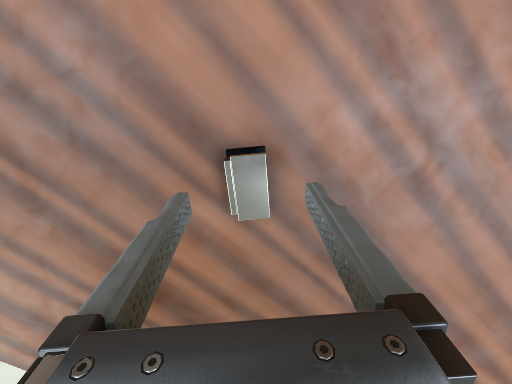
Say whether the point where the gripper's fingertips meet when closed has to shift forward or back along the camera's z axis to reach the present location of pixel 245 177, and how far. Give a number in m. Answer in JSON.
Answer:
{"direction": "forward", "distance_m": 0.022}

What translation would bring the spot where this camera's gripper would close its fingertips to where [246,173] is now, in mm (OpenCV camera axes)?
(-2, -19, 21)

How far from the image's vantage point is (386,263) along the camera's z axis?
87 mm

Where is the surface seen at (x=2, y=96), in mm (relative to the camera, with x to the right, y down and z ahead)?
(-195, -73, 183)

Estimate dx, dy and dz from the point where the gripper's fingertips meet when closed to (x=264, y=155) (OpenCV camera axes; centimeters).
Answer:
(1.2, -3.3, 1.6)

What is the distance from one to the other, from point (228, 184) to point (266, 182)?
0.031m

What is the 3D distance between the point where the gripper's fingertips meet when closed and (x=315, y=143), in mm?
82

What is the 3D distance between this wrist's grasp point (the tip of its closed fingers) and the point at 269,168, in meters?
0.054

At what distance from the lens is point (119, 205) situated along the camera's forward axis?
223mm

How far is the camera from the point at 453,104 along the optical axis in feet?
0.642

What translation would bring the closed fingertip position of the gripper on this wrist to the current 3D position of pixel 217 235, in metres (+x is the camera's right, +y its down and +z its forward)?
(-0.033, 0.039, 0.071)

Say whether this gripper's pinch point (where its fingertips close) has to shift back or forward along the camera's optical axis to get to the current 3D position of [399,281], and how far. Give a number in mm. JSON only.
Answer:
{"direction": "back", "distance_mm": 89}

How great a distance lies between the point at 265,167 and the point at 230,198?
0.133ft

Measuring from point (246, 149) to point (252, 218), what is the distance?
0.059 metres

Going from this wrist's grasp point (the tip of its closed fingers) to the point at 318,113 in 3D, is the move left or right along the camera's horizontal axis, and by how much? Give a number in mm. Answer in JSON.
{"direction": "right", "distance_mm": 57}

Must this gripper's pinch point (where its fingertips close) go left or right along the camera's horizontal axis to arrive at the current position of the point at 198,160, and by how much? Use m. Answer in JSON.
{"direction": "left", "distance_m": 0.044}

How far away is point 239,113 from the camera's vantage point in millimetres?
193

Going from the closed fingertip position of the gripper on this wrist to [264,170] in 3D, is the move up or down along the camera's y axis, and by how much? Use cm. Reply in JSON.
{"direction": "up", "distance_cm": 2.2}

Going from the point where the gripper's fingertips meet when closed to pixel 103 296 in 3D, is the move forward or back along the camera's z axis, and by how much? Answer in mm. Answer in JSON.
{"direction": "back", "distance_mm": 86}

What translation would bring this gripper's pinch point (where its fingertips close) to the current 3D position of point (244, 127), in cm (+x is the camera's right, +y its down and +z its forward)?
(-0.4, -5.8, 3.0)
